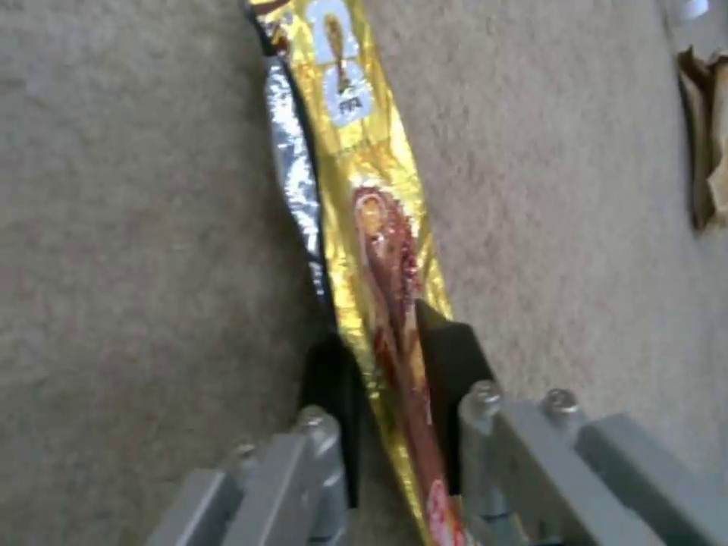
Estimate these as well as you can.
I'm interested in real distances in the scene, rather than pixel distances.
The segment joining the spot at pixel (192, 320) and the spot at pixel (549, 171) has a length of 7.9 inches.
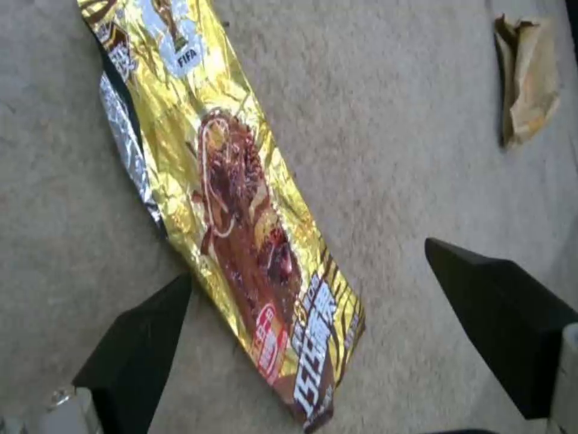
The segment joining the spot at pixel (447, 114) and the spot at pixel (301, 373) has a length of 11.2 inches.
